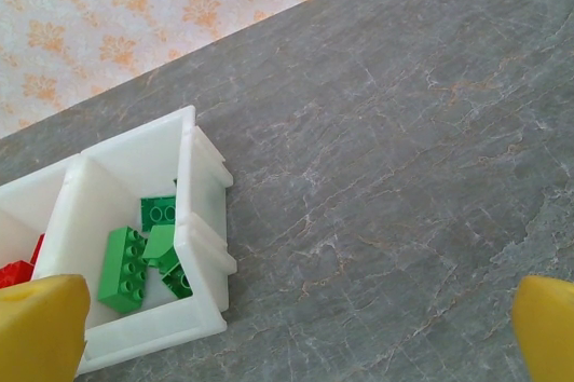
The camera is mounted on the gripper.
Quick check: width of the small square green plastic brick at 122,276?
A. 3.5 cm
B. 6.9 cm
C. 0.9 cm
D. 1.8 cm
A
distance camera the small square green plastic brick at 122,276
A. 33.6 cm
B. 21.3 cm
A
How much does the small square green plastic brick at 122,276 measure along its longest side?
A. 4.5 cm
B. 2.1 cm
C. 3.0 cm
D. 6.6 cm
D
